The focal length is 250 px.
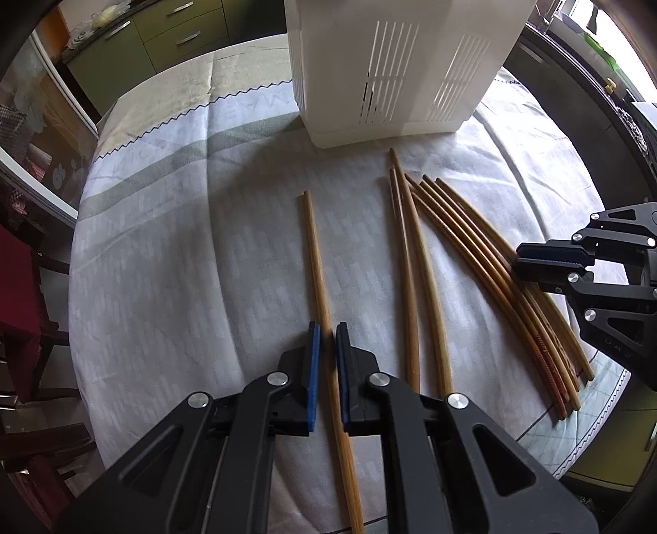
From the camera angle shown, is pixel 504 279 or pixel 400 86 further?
pixel 504 279

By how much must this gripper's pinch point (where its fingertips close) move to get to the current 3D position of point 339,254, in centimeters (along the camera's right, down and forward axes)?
(0.8, -4.3, 1.0)

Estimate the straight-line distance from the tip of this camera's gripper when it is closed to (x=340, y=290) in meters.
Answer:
0.025

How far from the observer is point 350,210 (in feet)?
0.486

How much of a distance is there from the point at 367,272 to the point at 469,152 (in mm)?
139

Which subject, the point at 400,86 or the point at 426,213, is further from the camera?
the point at 426,213

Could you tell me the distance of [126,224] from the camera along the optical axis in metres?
0.143

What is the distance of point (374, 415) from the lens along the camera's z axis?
0.222 ft

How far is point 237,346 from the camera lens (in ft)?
0.412

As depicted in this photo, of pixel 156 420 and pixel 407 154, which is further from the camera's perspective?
pixel 407 154

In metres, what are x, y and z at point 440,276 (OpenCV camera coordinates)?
(0.067, 0.004, 0.139)

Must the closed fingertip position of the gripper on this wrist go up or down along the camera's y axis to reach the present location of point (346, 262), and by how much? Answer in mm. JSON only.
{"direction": "up", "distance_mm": 38}

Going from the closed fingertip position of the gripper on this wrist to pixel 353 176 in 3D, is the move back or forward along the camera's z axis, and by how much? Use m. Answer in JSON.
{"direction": "forward", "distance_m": 0.025}

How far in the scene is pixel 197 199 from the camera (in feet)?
0.487

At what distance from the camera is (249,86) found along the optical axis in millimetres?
183

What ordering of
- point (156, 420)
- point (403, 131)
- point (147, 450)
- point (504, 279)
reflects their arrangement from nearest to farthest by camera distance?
point (147, 450) < point (156, 420) < point (504, 279) < point (403, 131)

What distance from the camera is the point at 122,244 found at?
0.138m

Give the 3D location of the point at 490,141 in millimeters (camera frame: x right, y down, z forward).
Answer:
(150, -116, 173)

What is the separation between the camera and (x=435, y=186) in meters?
0.153

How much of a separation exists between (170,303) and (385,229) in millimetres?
136

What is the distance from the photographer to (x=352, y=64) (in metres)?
0.095

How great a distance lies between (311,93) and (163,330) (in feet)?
0.522

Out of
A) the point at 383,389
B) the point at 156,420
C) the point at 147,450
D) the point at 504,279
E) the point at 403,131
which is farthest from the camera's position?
the point at 403,131

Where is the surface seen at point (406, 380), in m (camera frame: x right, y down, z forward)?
(0.044, 0.060, 0.123)

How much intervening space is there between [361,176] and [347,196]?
19 millimetres

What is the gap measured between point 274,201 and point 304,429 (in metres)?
0.125

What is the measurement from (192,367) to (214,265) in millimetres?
61
